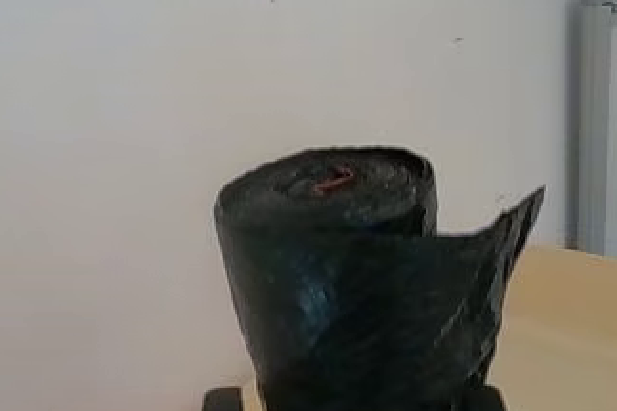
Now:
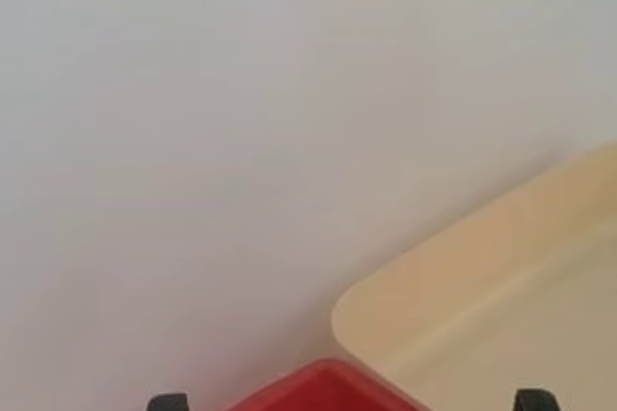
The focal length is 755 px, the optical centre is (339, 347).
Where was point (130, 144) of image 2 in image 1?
out of view
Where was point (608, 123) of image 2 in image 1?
[455, 223]
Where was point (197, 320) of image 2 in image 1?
out of view
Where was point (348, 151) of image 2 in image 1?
[194, 274]
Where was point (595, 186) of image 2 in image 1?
hidden
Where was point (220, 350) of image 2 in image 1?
out of view
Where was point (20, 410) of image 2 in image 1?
out of view
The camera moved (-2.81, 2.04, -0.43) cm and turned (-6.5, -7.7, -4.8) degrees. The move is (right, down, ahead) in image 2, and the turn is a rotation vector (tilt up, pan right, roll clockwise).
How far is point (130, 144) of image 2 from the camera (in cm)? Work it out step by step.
Match in image 1: out of view, so can't triangulate
Depth: about 39.7 cm
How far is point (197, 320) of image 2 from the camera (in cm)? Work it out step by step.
Match in image 1: out of view, so can't triangulate
Depth: about 46.7 cm
